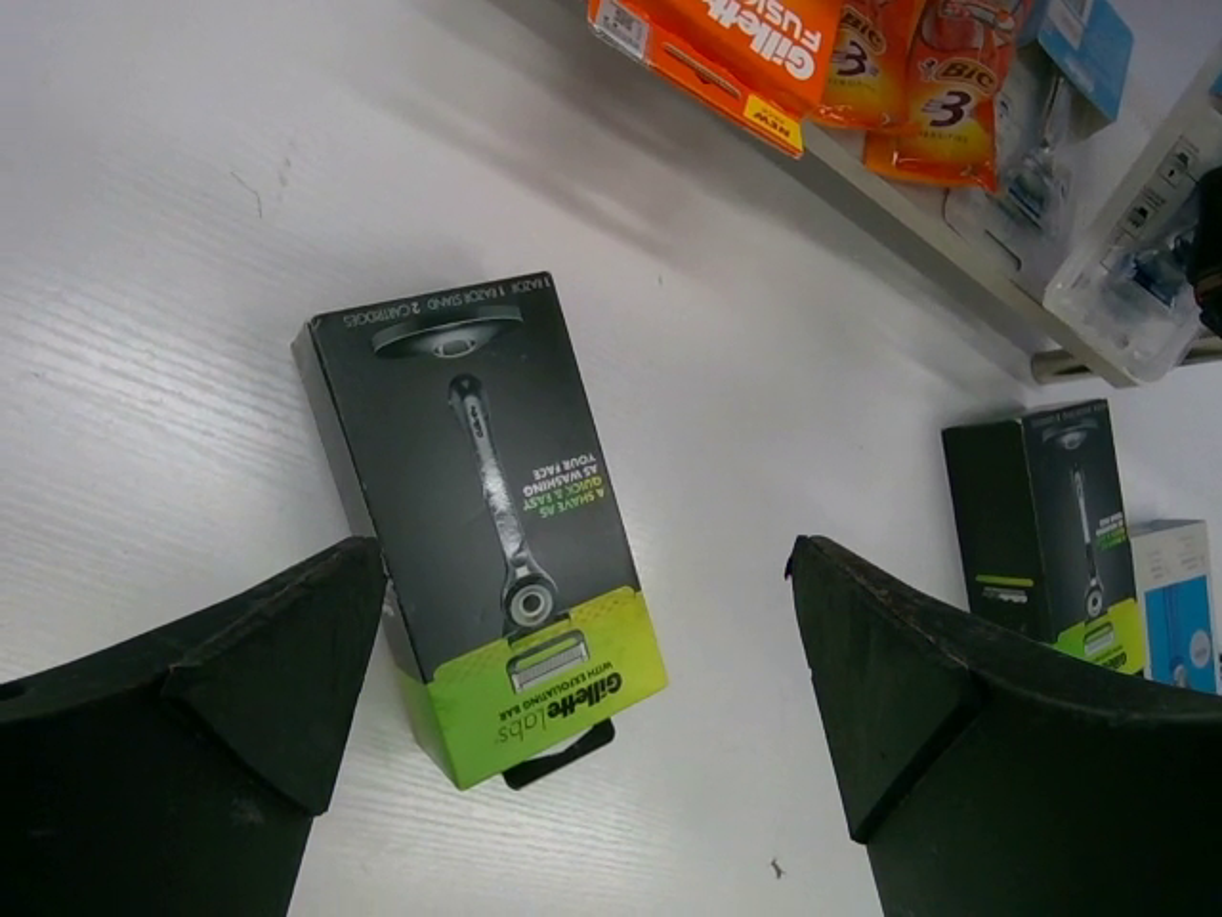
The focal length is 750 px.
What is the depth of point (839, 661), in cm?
12.2
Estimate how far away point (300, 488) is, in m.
0.300
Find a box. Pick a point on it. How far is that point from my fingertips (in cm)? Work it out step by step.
Where the fingertips would meet: at (586, 550), depth ≈ 14.9 cm
Box: at (447, 396), depth ≈ 27.5 cm
Forward = object depth - fingertip depth = 27.5 - 14.9 = 12.6 cm
Right of the fingertips ≈ -5.6 cm
Down from the fingertips ≈ -4.3 cm
Total distance = sqrt(forward^2 + right^2 + down^2) = sqrt(12.6^2 + (-5.6)^2 + (-4.3)^2) = 14.4 cm
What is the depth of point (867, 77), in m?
0.345
